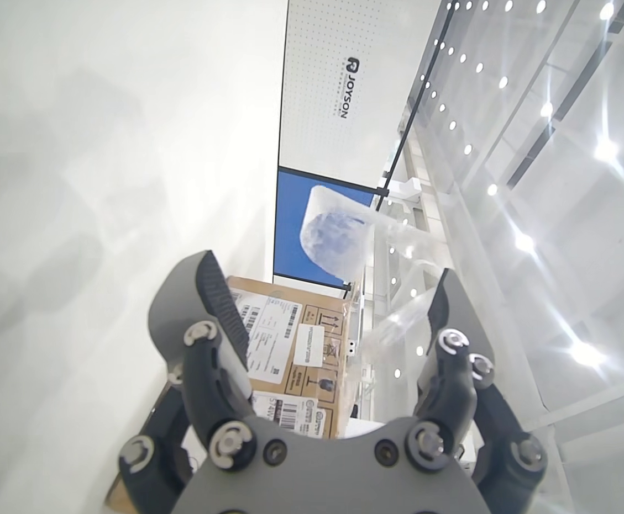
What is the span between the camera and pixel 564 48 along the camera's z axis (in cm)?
370.1

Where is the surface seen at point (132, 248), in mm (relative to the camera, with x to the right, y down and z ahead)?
(-108, -5, 165)

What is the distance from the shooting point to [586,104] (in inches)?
136.07

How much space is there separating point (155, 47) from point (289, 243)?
9.776 feet

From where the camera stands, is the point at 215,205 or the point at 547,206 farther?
the point at 547,206

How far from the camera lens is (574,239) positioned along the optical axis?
3.607m

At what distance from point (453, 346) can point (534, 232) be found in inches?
225.76

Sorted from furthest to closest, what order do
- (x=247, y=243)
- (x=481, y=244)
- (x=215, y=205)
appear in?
(x=481, y=244)
(x=247, y=243)
(x=215, y=205)

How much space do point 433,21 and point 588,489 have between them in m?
5.845

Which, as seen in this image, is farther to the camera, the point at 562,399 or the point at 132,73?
the point at 562,399

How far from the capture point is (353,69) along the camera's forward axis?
1.865 m

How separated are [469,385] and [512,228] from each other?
6.039 meters

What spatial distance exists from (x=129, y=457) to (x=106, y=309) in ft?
0.360

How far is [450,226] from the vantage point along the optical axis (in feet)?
20.743

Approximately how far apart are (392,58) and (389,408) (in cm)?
661.1

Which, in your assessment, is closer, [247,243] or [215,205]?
[215,205]

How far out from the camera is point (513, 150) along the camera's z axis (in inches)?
188.19

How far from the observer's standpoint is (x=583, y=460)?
3.004 metres

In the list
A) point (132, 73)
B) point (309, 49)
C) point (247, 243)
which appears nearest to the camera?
point (132, 73)

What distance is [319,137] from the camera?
2251 mm

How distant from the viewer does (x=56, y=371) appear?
0.418ft

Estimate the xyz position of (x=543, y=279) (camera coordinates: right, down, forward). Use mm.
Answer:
(3915, 371, 4064)

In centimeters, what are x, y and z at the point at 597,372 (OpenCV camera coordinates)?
(400.7, 163.8, 308.9)
